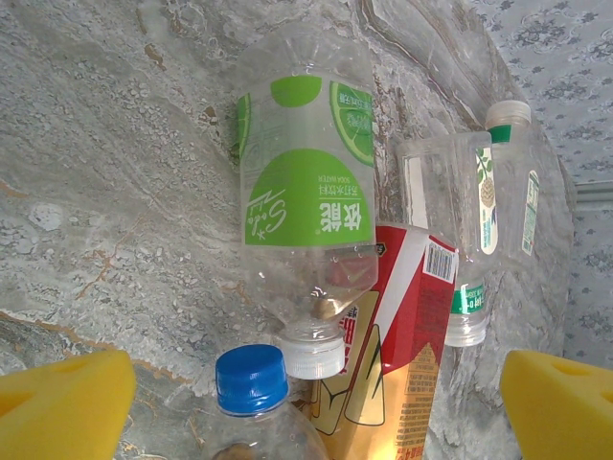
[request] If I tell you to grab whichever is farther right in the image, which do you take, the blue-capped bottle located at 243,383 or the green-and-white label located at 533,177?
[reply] The green-and-white label.
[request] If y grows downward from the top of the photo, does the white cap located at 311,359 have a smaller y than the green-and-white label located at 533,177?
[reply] No.
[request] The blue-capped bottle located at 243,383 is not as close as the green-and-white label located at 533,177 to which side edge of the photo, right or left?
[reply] Right.
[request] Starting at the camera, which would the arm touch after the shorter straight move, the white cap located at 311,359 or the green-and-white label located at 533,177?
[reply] The white cap.
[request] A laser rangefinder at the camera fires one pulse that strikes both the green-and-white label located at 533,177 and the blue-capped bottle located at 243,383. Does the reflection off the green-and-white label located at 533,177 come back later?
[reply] Yes.
